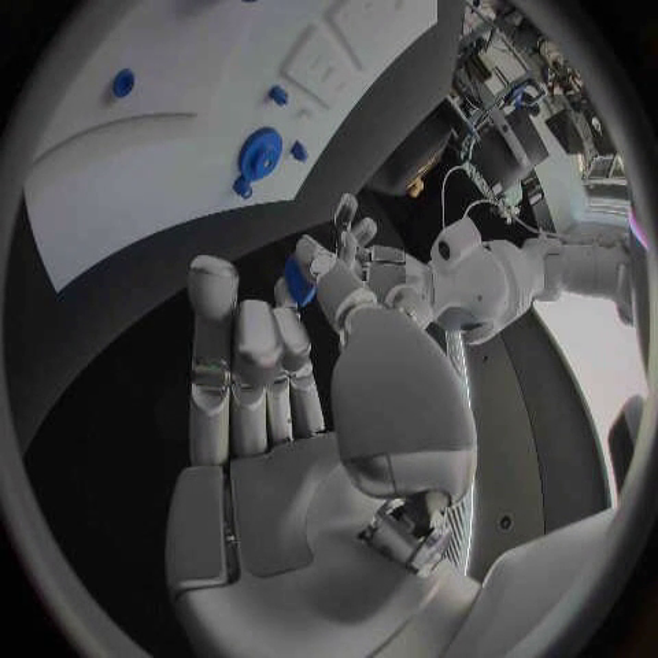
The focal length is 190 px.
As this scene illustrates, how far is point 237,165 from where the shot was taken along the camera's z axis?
0.557 feet

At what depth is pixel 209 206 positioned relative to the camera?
0.184m

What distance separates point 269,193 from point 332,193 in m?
0.276

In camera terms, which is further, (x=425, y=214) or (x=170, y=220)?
(x=425, y=214)

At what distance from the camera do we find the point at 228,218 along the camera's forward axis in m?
0.241

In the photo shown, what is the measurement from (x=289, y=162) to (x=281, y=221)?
159 millimetres

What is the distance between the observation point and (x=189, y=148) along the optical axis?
0.108 m

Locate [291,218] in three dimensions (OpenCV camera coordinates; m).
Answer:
(-0.077, -0.215, 0.417)

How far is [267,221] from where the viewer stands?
1.125ft

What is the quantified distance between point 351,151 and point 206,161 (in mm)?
340

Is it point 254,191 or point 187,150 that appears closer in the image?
point 187,150

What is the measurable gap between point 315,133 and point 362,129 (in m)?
0.155

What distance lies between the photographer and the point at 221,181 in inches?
6.74

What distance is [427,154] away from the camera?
3.095ft

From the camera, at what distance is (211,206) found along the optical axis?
188 millimetres

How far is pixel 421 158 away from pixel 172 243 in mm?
1475

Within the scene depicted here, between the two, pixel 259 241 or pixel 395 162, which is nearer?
pixel 259 241

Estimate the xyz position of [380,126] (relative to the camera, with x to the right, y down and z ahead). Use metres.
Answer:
(0.134, -0.378, 0.322)

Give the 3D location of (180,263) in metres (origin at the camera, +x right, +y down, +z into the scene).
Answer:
(-0.209, -0.077, 0.219)

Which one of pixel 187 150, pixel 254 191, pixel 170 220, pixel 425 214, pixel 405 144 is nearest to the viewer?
pixel 187 150

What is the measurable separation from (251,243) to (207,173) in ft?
0.704

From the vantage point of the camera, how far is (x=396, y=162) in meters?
1.048

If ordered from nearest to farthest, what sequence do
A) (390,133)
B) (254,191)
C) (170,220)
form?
1. (170,220)
2. (254,191)
3. (390,133)
